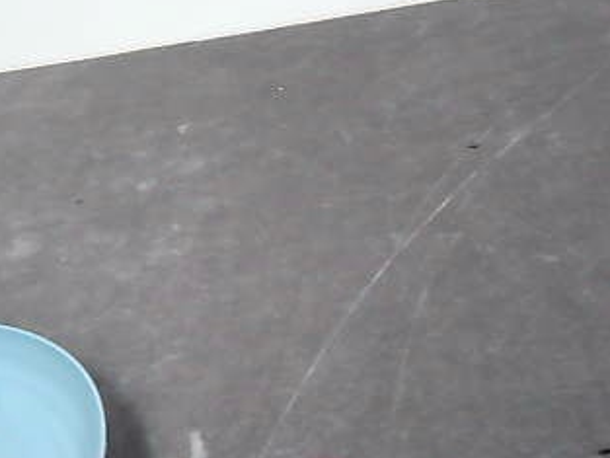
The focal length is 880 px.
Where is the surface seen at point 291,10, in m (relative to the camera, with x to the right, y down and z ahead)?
(-0.013, -0.178, 0.747)

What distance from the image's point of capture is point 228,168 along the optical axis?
1.704ft

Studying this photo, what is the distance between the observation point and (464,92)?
0.569 meters

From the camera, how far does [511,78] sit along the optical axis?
57.8cm

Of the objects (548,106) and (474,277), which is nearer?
(474,277)

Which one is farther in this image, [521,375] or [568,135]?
[568,135]

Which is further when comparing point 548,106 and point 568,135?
point 548,106

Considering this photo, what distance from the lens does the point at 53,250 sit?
17.99 inches

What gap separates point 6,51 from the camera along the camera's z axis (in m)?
0.750

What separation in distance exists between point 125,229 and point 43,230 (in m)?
0.050

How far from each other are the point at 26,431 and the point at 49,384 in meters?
0.021

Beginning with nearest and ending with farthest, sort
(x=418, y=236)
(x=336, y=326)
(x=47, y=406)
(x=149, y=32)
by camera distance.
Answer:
(x=47, y=406) < (x=336, y=326) < (x=418, y=236) < (x=149, y=32)

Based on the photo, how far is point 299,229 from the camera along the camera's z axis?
444 mm

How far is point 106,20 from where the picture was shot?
2.436 ft

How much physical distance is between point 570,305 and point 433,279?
56mm

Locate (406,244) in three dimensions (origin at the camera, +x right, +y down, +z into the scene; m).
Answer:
(0.047, 0.008, 0.418)

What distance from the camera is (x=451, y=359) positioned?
34.0cm

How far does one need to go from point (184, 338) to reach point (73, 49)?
454 millimetres

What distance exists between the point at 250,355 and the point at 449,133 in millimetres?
220

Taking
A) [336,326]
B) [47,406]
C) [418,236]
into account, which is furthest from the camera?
[418,236]

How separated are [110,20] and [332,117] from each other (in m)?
0.275

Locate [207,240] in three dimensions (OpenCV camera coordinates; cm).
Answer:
(-4.9, 0.6, 44.5)

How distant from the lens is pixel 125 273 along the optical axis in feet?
1.401
